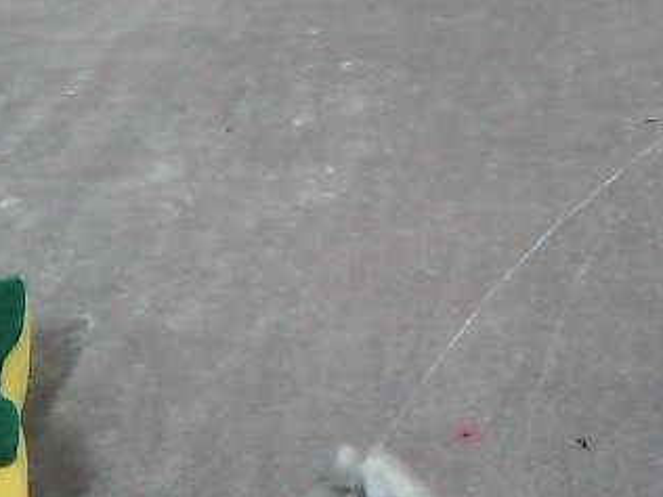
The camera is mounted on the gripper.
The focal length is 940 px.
* **the surface at <168, 472> distance to camera:** 30.3cm.
* **the surface at <45, 200> distance to camera:** 47.2cm.
* **the surface at <242, 372> distance to camera:** 34.4cm.
